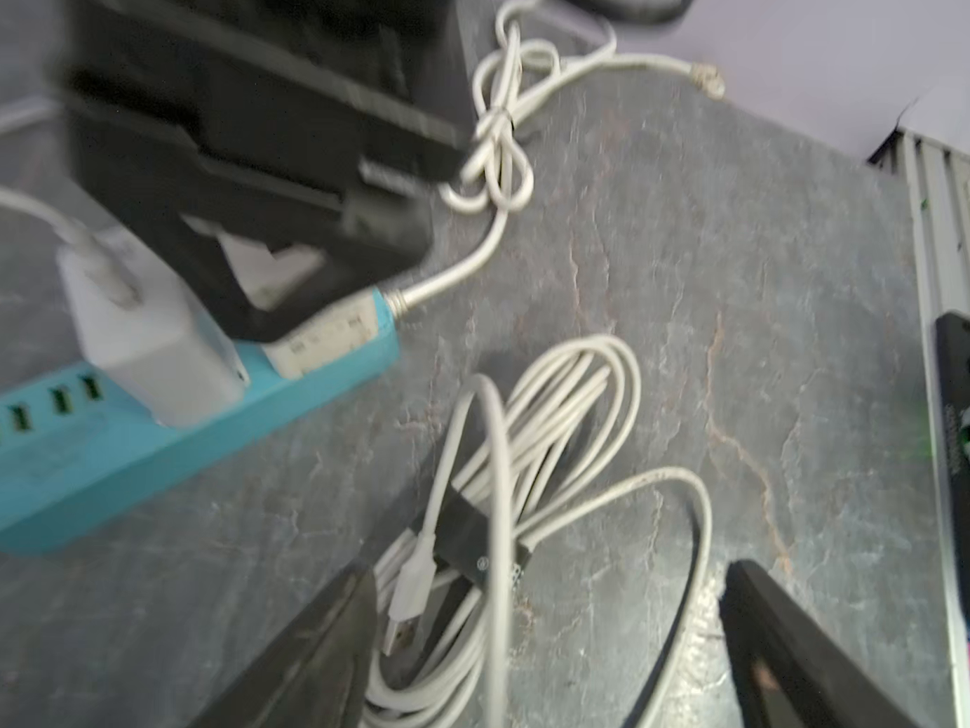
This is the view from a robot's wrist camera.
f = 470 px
### Measured only along the gripper's pointing direction, how far away from the fingertips is the teal power strip at 60,452? No need to be exact. Say it as you would aloud.
seven centimetres

### The teal power strip at 60,452 is to the right of the end effector, true?
no

